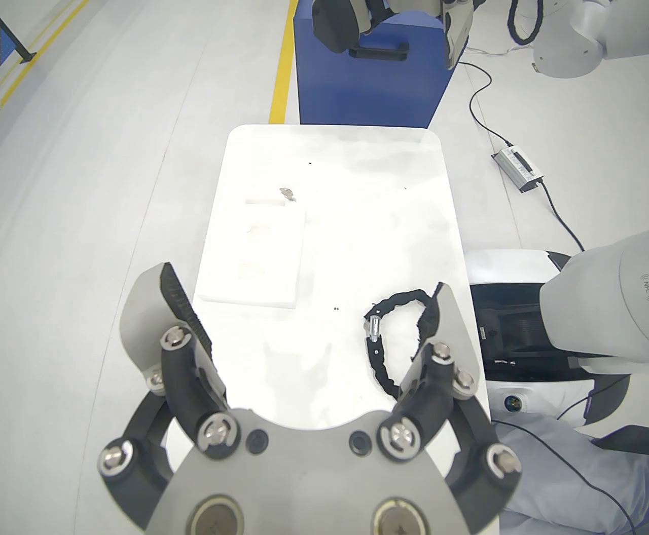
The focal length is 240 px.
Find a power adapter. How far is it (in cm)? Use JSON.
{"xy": [512, 160], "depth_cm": 132.9}
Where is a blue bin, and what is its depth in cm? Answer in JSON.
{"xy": [338, 88], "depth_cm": 65.7}
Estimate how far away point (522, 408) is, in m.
0.64
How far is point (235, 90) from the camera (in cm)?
161.9
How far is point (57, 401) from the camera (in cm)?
95.2
